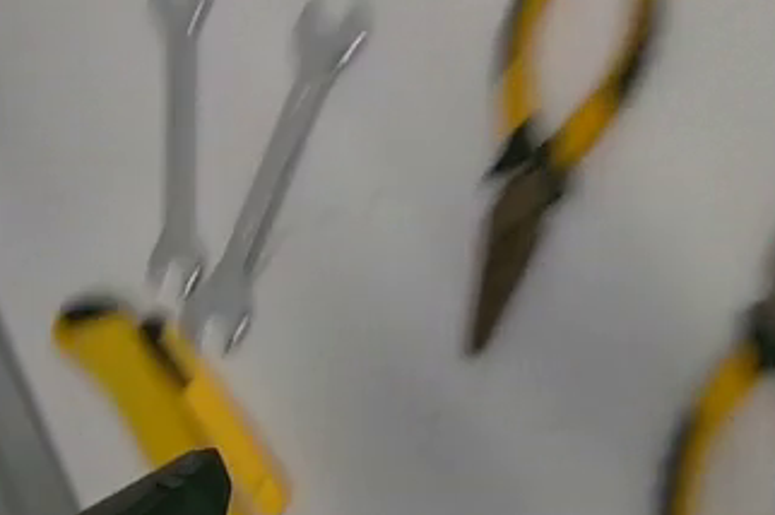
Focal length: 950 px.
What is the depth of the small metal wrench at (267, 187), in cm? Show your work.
Physical size ≈ 13.3 cm
Edges: (212, 322), (334, 23)
Size in pixels = √((334 - 212)² + (322 - 23)²) = 323 px
Distance = focal length · physical size / size in pixels = 950 · 13.3 / 323 = 39.1 cm
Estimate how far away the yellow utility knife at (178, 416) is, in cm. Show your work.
Physical size ≈ 4.0 cm
Edges: (139, 445), (222, 386)
Size in pixels = √((222 - 139)² + (445 - 386)²) = 102 px
Distance = focal length · physical size / size in pixels = 950 · 4.0 / 102 = 37.3 cm
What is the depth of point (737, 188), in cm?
34.5
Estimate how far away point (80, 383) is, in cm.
39.2
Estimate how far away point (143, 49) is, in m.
0.414
